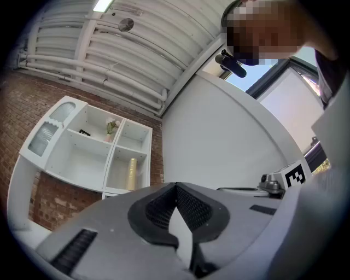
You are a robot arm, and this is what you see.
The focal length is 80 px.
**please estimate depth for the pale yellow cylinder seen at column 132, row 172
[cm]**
52.9 cm

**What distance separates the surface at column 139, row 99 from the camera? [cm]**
120.4 cm

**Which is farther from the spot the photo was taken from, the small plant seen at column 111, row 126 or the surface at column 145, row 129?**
the surface at column 145, row 129

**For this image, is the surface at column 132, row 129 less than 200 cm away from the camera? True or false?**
true

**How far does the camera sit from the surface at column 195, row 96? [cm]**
100.7 cm

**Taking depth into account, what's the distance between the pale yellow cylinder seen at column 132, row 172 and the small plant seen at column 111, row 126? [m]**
0.463 m

